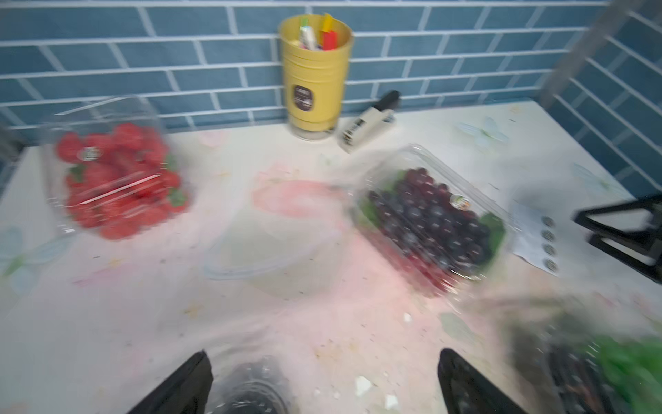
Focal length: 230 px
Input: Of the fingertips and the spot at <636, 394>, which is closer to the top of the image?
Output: the fingertips
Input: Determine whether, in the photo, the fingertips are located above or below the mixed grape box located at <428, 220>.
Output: below
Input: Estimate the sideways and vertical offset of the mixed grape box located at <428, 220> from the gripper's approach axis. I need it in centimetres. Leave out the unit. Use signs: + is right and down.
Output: +13.2, +4.3
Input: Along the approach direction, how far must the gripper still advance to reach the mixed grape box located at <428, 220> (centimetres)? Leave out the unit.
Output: 19.9
